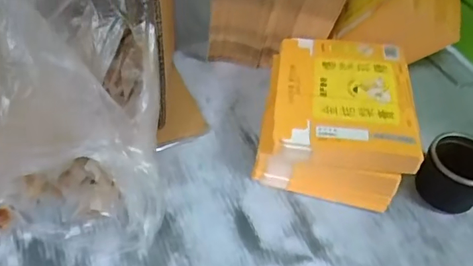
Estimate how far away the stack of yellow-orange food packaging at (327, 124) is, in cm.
52.5
